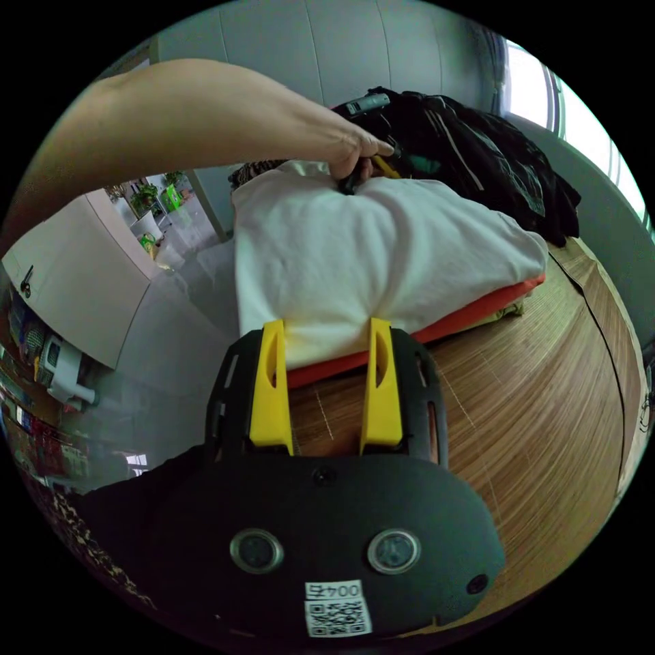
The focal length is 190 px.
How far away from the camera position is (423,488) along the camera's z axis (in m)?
0.04

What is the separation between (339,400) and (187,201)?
4.46 meters

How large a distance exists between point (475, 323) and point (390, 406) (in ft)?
0.61

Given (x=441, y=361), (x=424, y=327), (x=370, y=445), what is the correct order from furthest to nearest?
(x=441, y=361) → (x=424, y=327) → (x=370, y=445)

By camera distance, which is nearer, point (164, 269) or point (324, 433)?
point (324, 433)

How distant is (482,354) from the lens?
0.643ft

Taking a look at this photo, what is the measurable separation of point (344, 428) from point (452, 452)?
0.12 m

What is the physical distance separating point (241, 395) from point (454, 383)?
0.700 feet

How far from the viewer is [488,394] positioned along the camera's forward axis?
0.563 feet

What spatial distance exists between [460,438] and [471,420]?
2.5cm

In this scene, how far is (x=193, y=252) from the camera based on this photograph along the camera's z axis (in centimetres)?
157.0

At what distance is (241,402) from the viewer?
0.231 ft

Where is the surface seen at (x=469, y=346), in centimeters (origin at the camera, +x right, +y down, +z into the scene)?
(17.8, 1.8, 20.3)

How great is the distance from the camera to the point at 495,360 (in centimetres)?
18.9

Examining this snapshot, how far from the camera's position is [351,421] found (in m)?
0.18

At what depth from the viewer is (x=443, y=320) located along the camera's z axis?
166 millimetres

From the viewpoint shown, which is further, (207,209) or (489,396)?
(207,209)

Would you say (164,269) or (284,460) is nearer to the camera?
(284,460)

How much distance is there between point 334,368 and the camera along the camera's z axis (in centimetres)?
16.4

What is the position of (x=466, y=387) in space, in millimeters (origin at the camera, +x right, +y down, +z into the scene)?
(157, 63, 180)

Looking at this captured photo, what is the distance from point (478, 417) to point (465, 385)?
4.0 centimetres

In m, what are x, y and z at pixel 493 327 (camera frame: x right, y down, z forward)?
(0.234, -0.006, 0.211)

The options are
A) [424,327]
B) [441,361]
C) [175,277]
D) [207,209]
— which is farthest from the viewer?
[175,277]
